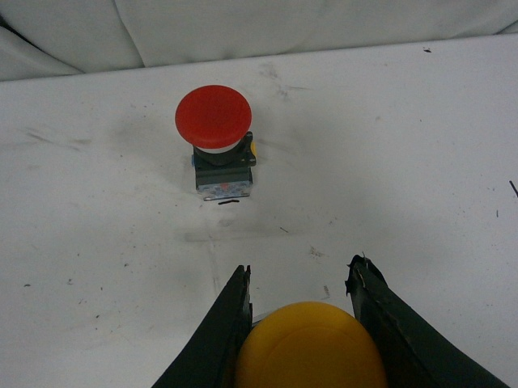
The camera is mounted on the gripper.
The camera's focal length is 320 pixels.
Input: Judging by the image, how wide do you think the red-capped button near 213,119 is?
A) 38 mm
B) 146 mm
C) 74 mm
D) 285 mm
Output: A
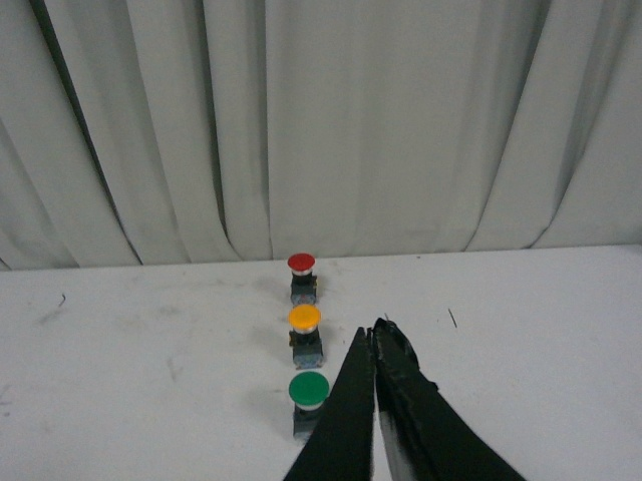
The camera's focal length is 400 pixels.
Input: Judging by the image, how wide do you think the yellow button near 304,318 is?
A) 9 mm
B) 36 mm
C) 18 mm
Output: B
